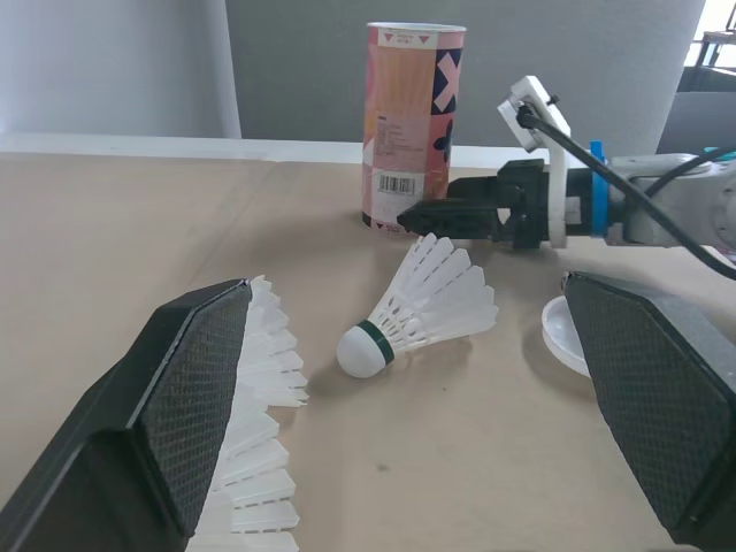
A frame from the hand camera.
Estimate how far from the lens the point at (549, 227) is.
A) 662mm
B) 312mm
B
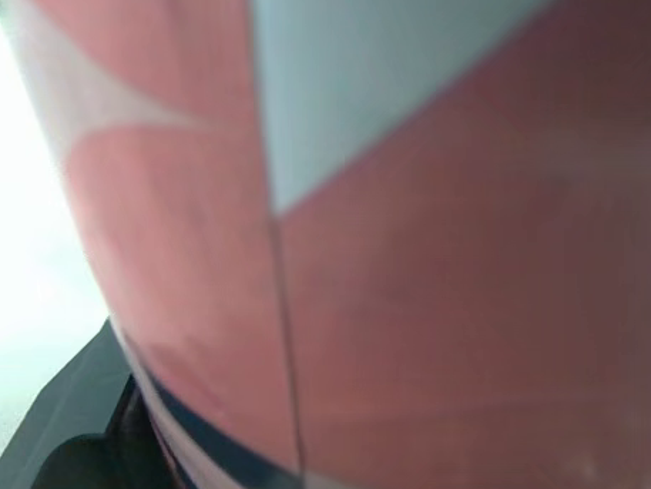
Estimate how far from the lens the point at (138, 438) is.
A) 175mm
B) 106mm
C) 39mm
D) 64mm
D
